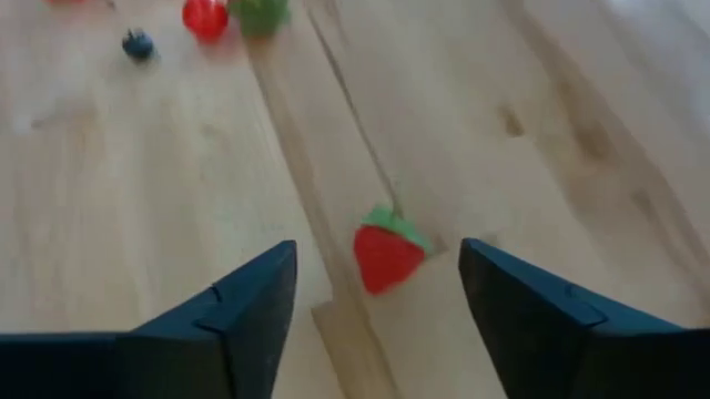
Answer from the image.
distance from camera to the strawberry at (386, 255)?
[A] 88 mm
[B] 168 mm
[C] 318 mm
-> [B] 168 mm
depth check: point (156, 237) beyond point (353, 36)?
[A] Yes
[B] No
-> [B] No
Tell me the distance from the viewpoint to point (486, 144).
[A] 198 mm
[B] 108 mm
[C] 673 mm
[D] 365 mm
-> [A] 198 mm
Point (486, 144) to point (325, 22), how far?
[A] 184 mm
[B] 278 mm
[C] 122 mm
-> [C] 122 mm
Does the gap between the lens and point (550, 31) exceed 300 mm?
[A] No
[B] Yes
-> [A] No
